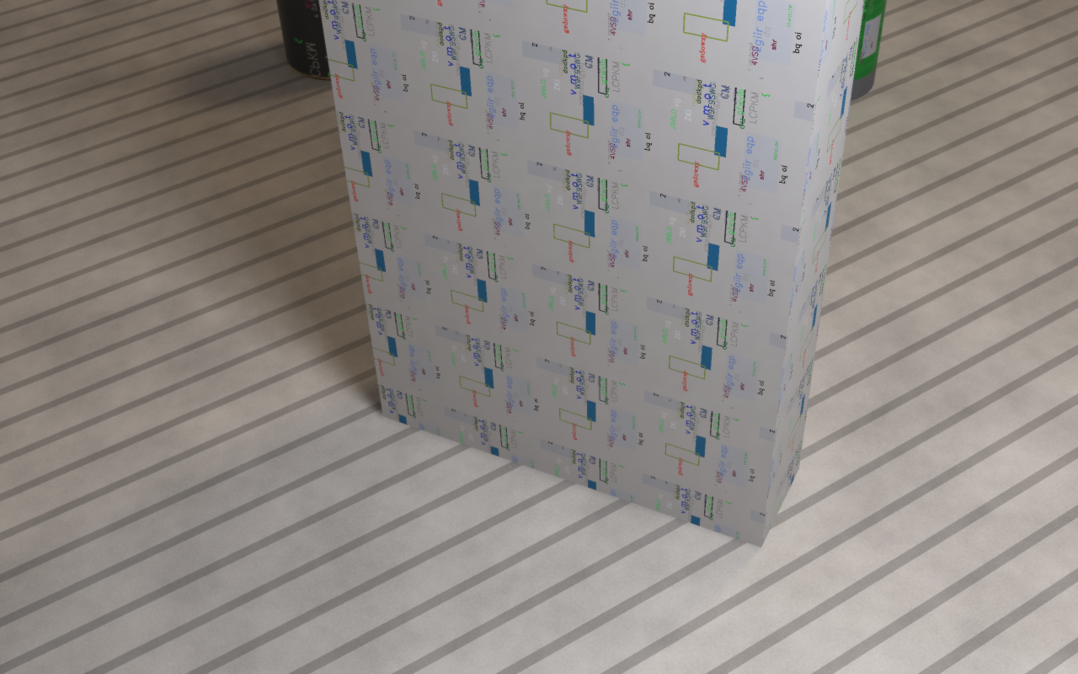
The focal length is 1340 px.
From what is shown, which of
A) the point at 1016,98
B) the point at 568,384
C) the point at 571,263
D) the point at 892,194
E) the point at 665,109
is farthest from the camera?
the point at 1016,98

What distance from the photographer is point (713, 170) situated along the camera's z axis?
0.487 metres

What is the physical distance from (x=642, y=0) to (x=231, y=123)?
0.494 m

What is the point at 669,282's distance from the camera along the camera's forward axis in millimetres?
531

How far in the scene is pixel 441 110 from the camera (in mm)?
530

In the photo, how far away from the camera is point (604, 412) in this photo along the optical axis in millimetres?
597

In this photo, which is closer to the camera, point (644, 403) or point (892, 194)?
point (644, 403)

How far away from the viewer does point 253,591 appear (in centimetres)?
59.6

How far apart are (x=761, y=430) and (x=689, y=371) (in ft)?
0.128

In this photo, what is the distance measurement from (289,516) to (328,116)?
1.148 ft

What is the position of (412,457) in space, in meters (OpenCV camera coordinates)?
(-0.062, 0.059, 0.654)

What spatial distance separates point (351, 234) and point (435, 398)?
0.597ft

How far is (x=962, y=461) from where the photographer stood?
641mm

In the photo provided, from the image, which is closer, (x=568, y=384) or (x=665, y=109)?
(x=665, y=109)

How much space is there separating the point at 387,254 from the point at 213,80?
1.299 feet

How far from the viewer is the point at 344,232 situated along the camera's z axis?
0.794 metres

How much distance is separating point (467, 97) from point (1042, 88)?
0.522 metres

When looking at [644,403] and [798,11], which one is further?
[644,403]

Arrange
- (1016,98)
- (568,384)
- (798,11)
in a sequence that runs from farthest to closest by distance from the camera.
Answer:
(1016,98) → (568,384) → (798,11)

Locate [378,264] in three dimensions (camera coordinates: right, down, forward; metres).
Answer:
(-0.072, -0.033, 0.605)

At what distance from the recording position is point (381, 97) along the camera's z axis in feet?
1.774

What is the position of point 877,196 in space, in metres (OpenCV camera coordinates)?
(0.203, -0.084, 0.803)

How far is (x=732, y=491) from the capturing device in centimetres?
59.0
